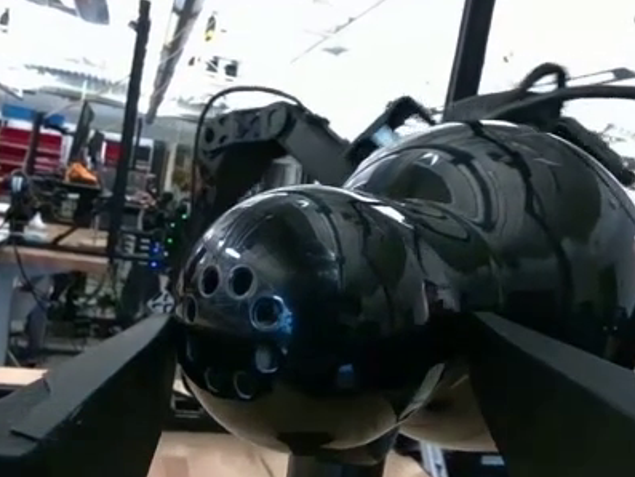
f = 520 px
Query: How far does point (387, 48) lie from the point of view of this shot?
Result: 4341 millimeters
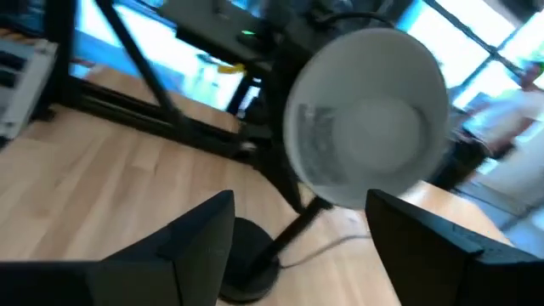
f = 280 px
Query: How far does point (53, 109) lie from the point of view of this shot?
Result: 449 millimeters
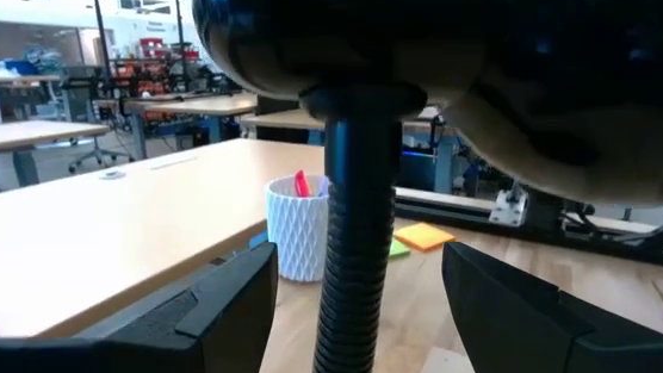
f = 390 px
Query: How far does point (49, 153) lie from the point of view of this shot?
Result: 3903 millimeters
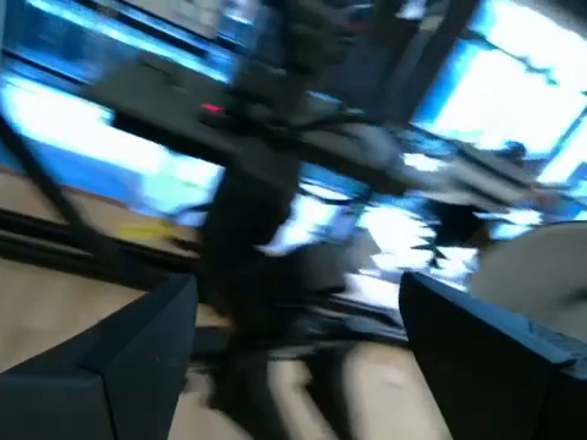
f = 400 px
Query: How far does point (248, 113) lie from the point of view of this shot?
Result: 857 millimeters
